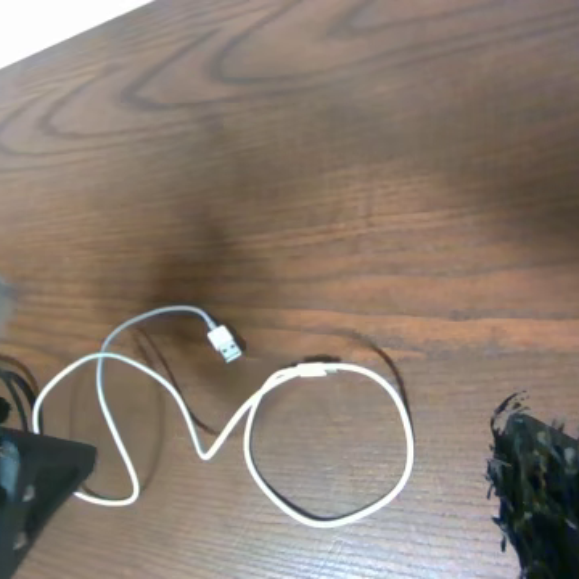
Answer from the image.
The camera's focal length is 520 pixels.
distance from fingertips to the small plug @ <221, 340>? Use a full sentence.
The Euclidean distance from the gripper fingertips to the small plug @ <221, 340> is 10.3 in.

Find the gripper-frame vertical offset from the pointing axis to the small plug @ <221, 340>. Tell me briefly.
You'd move 4.3 in down.

